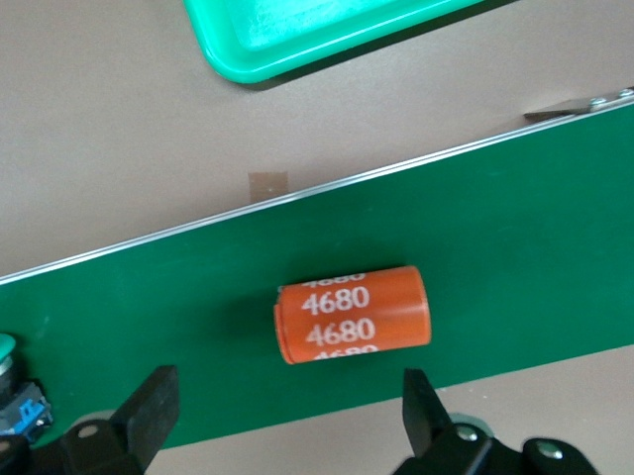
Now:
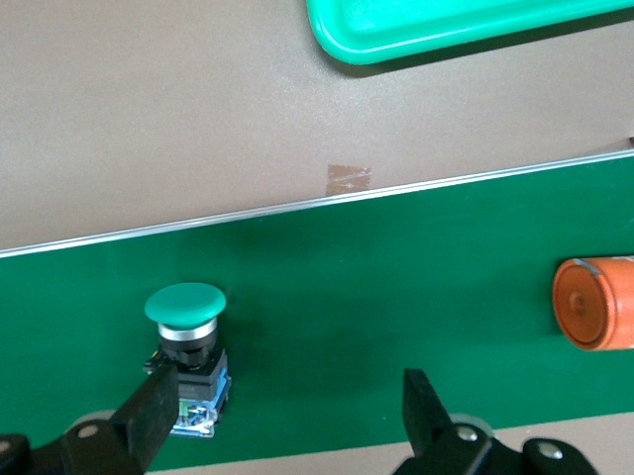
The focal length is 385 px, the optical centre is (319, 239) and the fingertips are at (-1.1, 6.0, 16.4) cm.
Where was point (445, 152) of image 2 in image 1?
[353, 149]
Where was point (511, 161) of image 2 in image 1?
[416, 150]
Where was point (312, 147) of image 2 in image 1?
[231, 160]
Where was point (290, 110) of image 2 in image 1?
[205, 128]
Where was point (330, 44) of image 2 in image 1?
[222, 67]
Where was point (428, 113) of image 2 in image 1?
[331, 114]
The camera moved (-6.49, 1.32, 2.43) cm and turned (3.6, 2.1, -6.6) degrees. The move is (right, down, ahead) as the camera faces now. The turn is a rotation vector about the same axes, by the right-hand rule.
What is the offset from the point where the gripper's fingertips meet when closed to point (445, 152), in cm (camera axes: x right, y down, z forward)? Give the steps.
In image 1: (353, 149)
Lens distortion: small
Without the rotation = (353, 149) rotated by (-3.6, -2.1, 6.6) degrees = (347, 178)
Parallax in x = 347 - 445 = -98 px
Pixels from centre = 347 - 319 = 28 px
Depth = (focal length × move right - pixels from centre × move ahead) / parallax = (385 × (-6.49) - 28 × 2.43) / (-98) = (-2498.65 - 68.04) / (-98) = -2566.69 / (-98) = 26.2 cm
Right of the camera = (x - centre x) × depth / focal length = (445 - 319) × 26.2 / 385 = 8.6 cm
Down from the camera = (y - centre y) × depth / focal length = (152 - 239) × 26.2 / 385 = -5.9 cm
From the fingertips = (right, down, depth) - fingertips = (8.6, -5.9, 26.2) - (-1.1, 6.0, 16.4) = (9.7, -11.9, 9.8) cm
Would closing now pinch that exact spot? no
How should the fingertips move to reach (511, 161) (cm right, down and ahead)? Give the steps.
In image 1: (416, 150)
Lens distortion: small
Without the rotation = (416, 150) rotated by (-3.6, -2.1, 6.6) degrees = (408, 186)
Parallax in x = 408 - 511 = -103 px
Pixels from centre = 408 - 319 = 89 px
Depth = (focal length × move right - pixels from centre × move ahead) / parallax = (385 × (-6.49) - 89 × 2.43) / (-103) = (-2498.65 - 216.27) / (-103) = -2714.92 / (-103) = 26.4 cm
Right of the camera = (x - centre x) × depth / focal length = (511 - 319) × 26.4 / 385 = 13.2 cm
Down from the camera = (y - centre y) × depth / focal length = (161 - 239) × 26.4 / 385 = -5.3 cm
From the fingertips = (right, down, depth) - fingertips = (13.2, -5.3, 26.4) - (-1.1, 6.0, 16.4) = (14.3, -11.3, 10.0) cm
Would closing now pinch that exact spot? no
